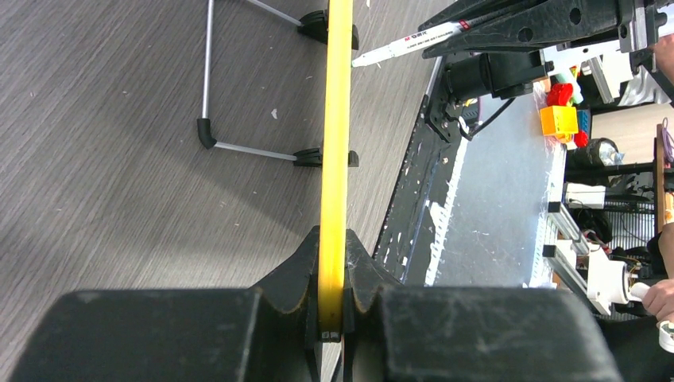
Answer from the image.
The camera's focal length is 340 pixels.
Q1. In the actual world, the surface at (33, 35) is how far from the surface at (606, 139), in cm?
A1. about 368.8 centimeters

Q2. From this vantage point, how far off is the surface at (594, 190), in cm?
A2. about 341.3 centimeters

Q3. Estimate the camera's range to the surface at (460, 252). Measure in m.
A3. about 0.552 meters

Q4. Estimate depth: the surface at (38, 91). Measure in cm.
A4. about 22.7 centimeters

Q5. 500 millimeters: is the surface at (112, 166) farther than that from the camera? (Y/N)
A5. N

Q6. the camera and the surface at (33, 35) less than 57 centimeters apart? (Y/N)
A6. Y

